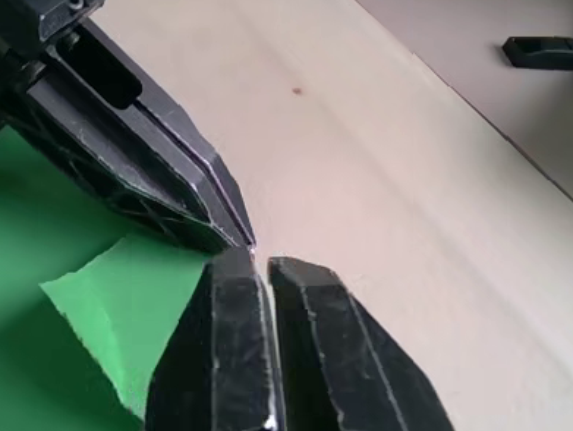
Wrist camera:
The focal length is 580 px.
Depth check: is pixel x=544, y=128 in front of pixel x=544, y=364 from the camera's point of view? no
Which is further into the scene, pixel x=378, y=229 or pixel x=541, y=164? pixel x=541, y=164
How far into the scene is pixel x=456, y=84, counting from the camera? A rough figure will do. 23 cm
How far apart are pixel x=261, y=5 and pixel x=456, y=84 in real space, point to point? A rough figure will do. 8 cm
